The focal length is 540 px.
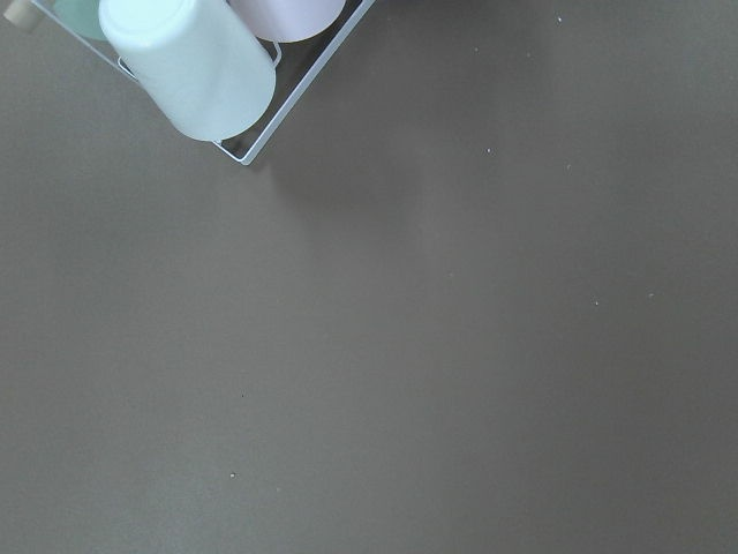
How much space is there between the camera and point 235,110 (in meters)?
0.32

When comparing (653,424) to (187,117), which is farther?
(653,424)

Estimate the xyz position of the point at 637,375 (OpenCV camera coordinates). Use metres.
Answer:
(0.196, 0.070, 0.394)

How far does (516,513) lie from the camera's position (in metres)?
0.40

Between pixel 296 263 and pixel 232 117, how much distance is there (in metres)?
0.13

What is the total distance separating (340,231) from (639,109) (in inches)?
9.46

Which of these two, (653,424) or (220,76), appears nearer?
(220,76)

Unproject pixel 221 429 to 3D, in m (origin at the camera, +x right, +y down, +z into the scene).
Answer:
(-0.116, 0.117, 0.421)

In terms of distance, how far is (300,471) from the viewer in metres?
0.41

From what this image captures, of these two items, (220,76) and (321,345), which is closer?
(220,76)

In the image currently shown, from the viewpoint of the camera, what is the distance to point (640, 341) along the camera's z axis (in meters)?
0.39

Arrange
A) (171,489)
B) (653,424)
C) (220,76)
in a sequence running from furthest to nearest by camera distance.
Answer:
1. (171,489)
2. (653,424)
3. (220,76)

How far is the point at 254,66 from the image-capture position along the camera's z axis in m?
0.31

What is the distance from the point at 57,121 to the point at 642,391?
0.51m

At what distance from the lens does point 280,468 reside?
1.366ft

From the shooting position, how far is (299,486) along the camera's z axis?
41.5 cm

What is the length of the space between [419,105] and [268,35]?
5.24 inches

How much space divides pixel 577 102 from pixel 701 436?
262 mm

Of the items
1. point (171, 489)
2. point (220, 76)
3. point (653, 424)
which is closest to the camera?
point (220, 76)

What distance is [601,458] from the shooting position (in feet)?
1.30

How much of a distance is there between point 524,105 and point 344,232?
166 mm

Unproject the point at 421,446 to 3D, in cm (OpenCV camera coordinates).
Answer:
(3.9, 12.6, 40.7)

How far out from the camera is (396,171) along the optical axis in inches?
16.24
